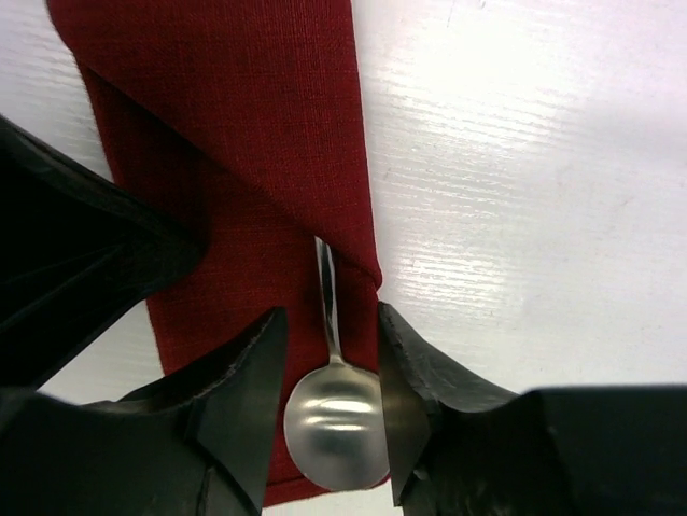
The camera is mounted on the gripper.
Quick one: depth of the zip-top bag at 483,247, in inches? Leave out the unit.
Not in this picture.

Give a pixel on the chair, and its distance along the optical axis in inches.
Not visible.

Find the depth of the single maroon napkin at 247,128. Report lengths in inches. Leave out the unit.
5.3

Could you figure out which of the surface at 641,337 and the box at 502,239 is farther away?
No box visible.

